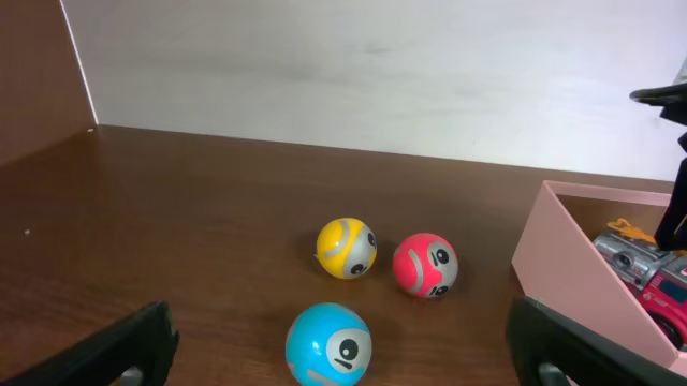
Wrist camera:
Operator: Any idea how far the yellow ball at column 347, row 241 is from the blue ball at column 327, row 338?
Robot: It comes to 11cm.
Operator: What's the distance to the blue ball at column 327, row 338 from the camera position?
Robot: The depth is 22cm.
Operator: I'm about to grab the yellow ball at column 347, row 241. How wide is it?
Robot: That'd be about 6cm.
